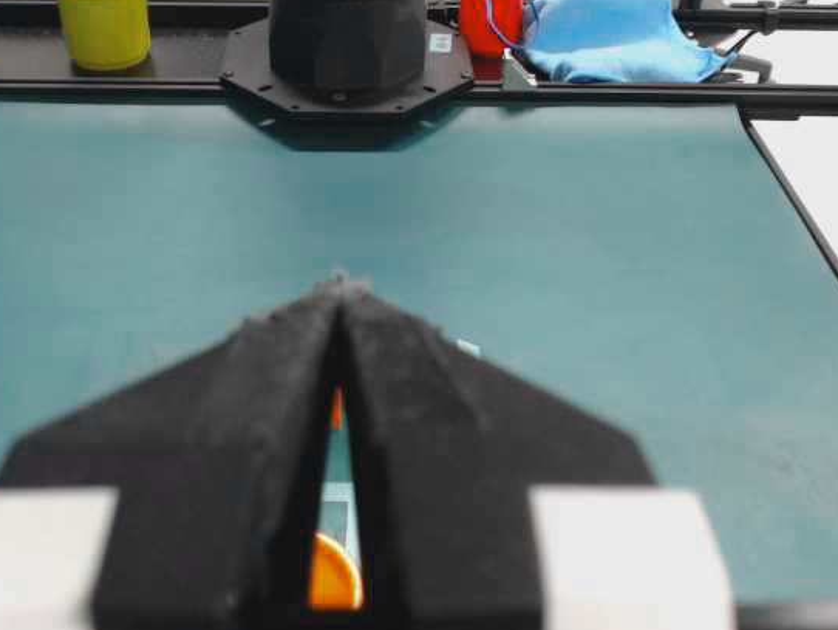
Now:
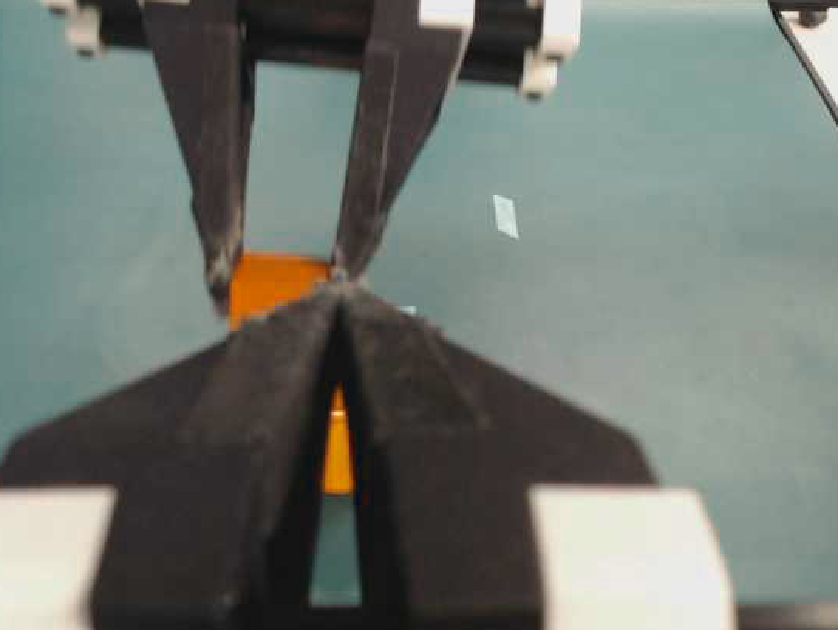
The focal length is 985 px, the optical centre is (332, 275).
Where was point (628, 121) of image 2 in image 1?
[600, 249]
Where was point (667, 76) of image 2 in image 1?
[638, 196]
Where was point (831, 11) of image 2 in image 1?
[804, 119]
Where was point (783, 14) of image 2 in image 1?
[753, 123]
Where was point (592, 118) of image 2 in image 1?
[561, 246]
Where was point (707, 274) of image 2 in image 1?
[697, 436]
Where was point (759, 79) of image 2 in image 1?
[736, 198]
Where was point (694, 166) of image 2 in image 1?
[674, 302]
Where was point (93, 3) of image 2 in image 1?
moved
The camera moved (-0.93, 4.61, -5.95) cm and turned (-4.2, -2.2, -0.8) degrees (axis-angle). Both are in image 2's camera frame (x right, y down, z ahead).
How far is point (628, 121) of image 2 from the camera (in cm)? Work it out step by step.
In image 1: (600, 249)
Lens distortion: small
Without the rotation = (600, 249) rotated by (4.2, 2.2, 0.8) degrees = (643, 180)
Shift in y = 180 − 121 = 59 px
Pixels from centre = 180 − 275 = -95 px
Depth = (focal length × move down − pixels from centre × move ahead) ÷ shift = (985 × 4.61 − (-95) × (-5.95)) ÷ 59 = (4540.85 − 565.25) ÷ 59 = 3975.6 ÷ 59 = 67.4 cm
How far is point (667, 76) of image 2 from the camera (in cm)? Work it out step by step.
In image 1: (638, 196)
Lens distortion: small
Without the rotation = (638, 196) rotated by (4.2, 2.2, 0.8) degrees = (684, 126)
Shift in y = 126 − 76 = 50 px
Pixels from centre = 126 − 275 = -149 px
Depth = (focal length × move down − pixels from centre × move ahead) ÷ shift = (985 × 4.61 − (-149) × (-5.95)) ÷ 50 = (4540.85 − 886.55) ÷ 50 = 3654.3 ÷ 50 = 73.1 cm
